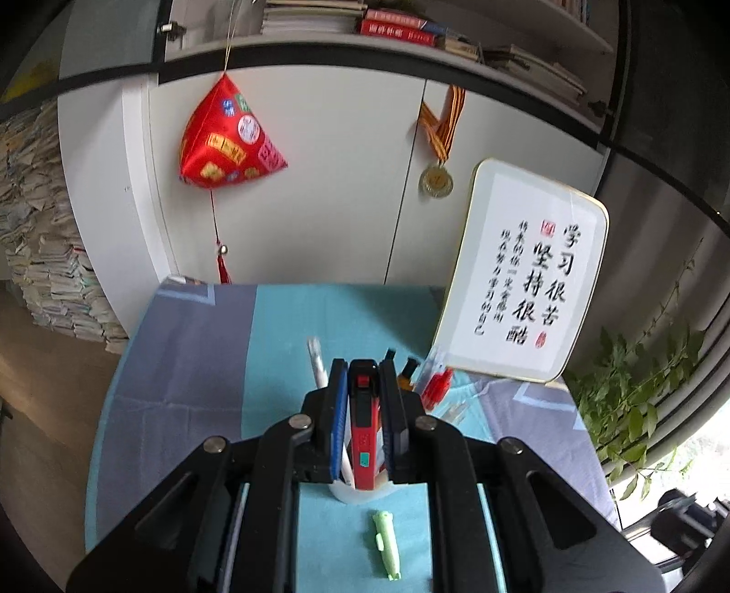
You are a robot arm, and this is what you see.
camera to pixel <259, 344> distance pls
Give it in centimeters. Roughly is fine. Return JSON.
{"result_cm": 30}
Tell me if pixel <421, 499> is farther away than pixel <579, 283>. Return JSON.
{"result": false}
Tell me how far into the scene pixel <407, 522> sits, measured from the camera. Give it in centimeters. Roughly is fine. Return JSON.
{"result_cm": 18}
